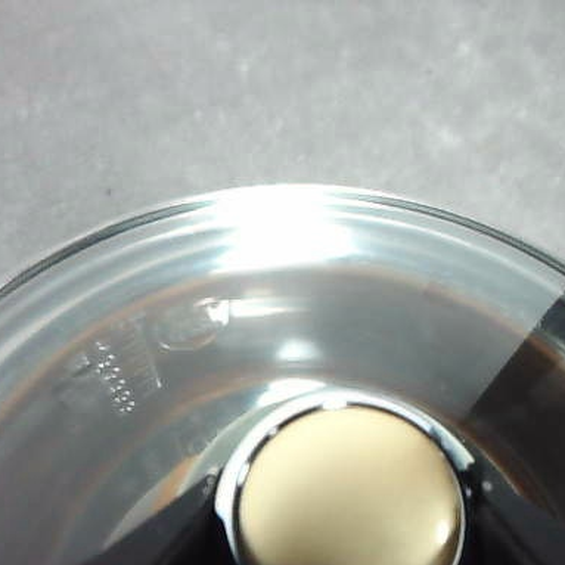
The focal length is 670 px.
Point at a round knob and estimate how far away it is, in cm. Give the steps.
Position in the image: (350, 494)
Opposite edges: (239, 518), (460, 518)
Apparent span = 460 - 239 = 221 px
Real span ≈ 3.6 cm
Distance = focal length × real span / apparent span = 670 × 3.6 / 221 = 10.9 cm
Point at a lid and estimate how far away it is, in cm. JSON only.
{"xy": [64, 409], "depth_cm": 19.5}
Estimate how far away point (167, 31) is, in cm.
44.5
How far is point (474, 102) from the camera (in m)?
0.44
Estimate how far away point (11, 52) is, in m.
0.42
